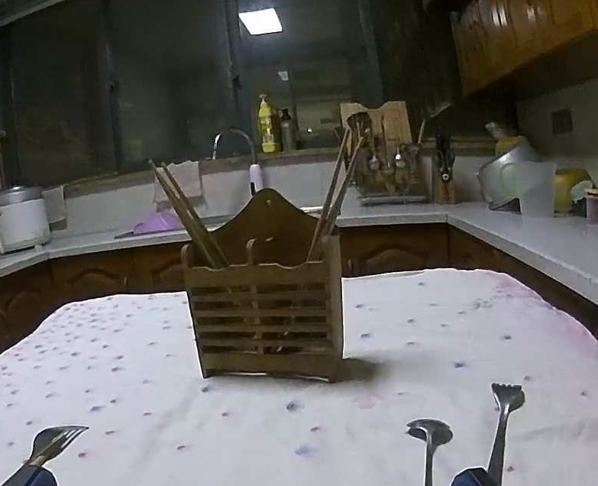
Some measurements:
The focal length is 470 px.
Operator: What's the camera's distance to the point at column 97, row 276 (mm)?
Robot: Close to 1580 millimeters.
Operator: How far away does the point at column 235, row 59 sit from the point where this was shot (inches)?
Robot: The camera is 84.7 inches from the point at column 235, row 59.
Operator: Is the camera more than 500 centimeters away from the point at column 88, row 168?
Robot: No
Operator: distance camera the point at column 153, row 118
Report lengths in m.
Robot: About 2.221 meters.
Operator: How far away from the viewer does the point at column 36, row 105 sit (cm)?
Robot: Looks like 224.8 centimeters.
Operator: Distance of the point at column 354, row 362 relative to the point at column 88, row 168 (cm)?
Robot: ~218.7 centimeters
